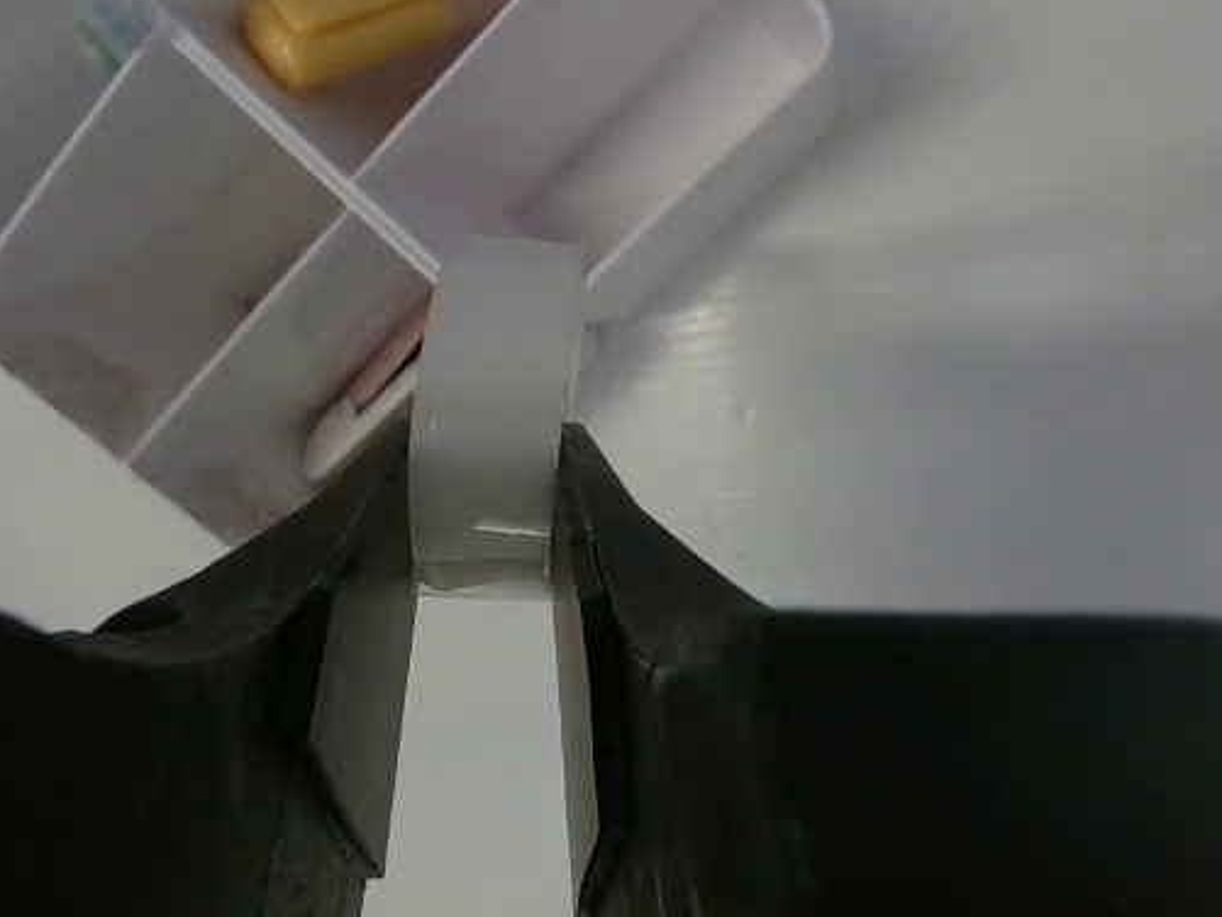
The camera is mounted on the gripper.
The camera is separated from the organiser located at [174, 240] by 25.4 centimeters.
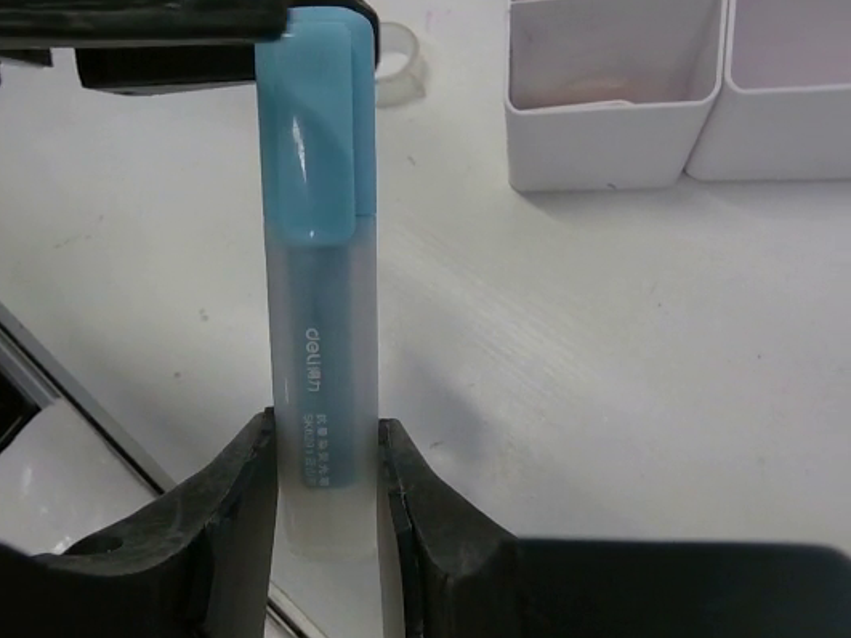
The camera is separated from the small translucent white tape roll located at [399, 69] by 40.2 centimeters.
